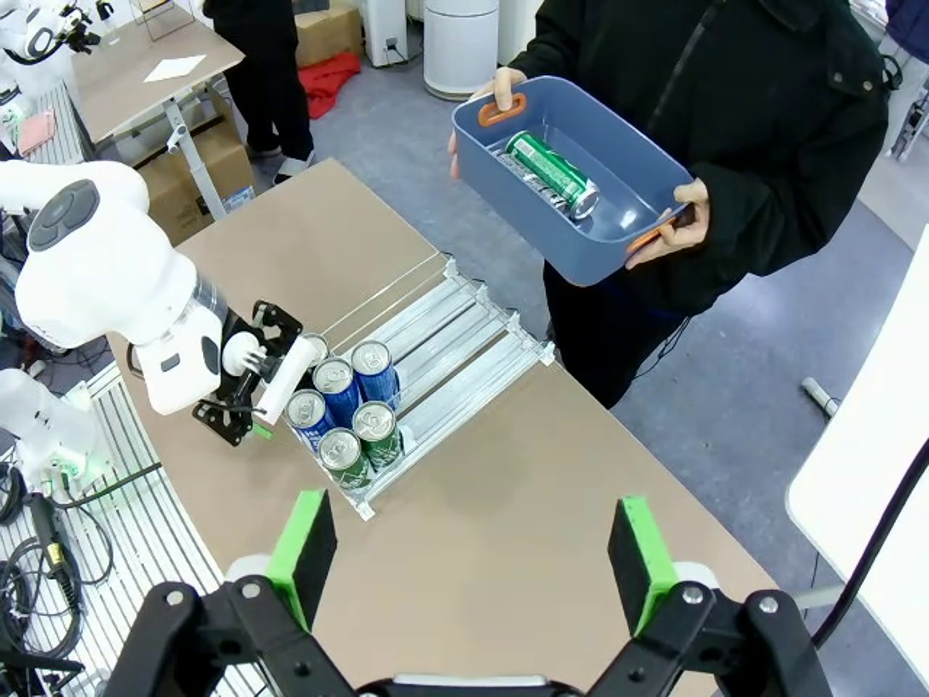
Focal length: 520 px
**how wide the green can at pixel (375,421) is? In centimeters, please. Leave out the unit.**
4.5

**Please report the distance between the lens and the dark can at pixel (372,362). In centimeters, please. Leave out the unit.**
65.6

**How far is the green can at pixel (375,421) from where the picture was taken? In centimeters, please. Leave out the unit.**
61.4

